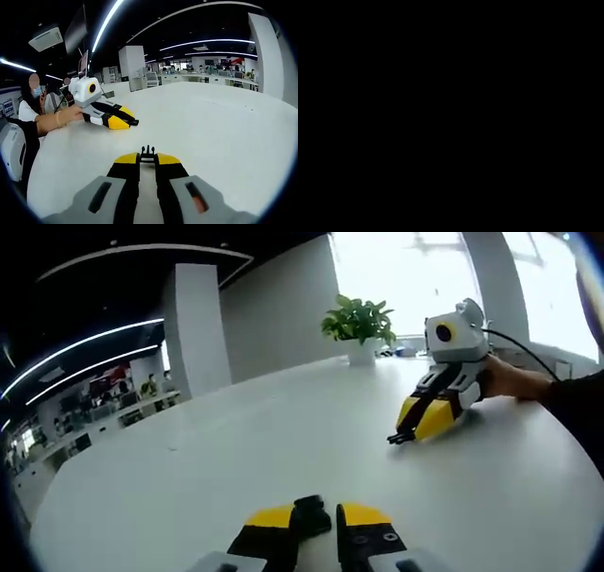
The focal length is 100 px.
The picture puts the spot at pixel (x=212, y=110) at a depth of 244 millimetres.
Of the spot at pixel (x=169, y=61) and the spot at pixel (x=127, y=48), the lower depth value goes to the spot at pixel (x=127, y=48).
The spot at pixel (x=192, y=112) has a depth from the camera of 257 millimetres.
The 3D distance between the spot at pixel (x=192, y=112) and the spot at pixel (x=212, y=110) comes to 69 millimetres.
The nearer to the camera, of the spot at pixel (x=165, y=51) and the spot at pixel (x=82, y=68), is the spot at pixel (x=82, y=68).
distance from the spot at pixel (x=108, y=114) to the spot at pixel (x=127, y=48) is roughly 5152 millimetres
